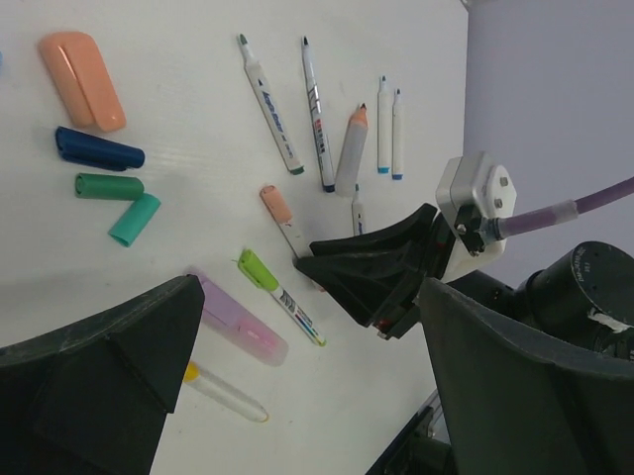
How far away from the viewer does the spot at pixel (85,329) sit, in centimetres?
9 centimetres
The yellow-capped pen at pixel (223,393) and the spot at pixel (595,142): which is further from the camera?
The spot at pixel (595,142)
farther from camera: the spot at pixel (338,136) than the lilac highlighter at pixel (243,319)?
Yep
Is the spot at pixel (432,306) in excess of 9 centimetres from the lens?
Yep
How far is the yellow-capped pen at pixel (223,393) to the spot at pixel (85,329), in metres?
0.20 metres
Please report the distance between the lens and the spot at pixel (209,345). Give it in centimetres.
27 centimetres
